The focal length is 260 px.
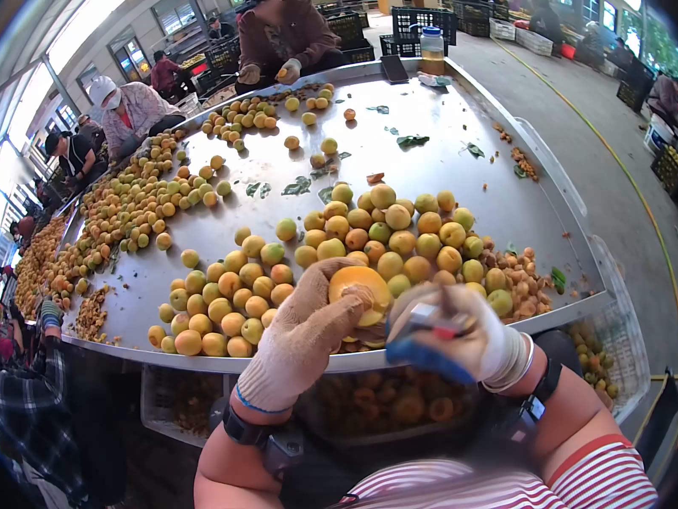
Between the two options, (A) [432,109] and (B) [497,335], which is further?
(A) [432,109]

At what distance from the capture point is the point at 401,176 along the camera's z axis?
543mm

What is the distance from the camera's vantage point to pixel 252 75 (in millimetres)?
789

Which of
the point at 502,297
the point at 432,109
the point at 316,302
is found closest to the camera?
the point at 316,302

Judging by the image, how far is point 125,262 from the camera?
62.3 centimetres

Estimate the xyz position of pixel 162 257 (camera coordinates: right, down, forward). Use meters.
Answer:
(-0.488, 0.008, 0.596)

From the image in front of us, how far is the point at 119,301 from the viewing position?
1.795 ft

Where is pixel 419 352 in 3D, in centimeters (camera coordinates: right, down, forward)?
(5.2, 6.3, 15.4)

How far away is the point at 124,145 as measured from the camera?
93.6 centimetres

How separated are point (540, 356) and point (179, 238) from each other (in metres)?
0.79

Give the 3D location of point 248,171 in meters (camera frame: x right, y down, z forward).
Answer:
(-0.253, -0.230, 0.667)

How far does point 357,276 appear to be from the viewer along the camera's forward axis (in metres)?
0.23

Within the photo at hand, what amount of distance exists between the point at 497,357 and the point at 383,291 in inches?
4.53

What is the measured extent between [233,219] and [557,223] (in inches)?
29.05

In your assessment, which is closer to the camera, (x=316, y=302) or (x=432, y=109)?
(x=316, y=302)

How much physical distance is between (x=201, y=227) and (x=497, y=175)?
746 millimetres

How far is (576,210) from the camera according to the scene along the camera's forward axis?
0.35 metres

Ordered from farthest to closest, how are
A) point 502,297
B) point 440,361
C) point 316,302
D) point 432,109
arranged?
point 432,109 → point 502,297 → point 316,302 → point 440,361

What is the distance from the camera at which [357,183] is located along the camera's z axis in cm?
55.4

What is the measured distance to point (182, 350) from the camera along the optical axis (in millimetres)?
377

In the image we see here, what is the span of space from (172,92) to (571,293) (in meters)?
3.27

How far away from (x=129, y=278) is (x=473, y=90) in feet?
4.00

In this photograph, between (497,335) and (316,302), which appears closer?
(497,335)
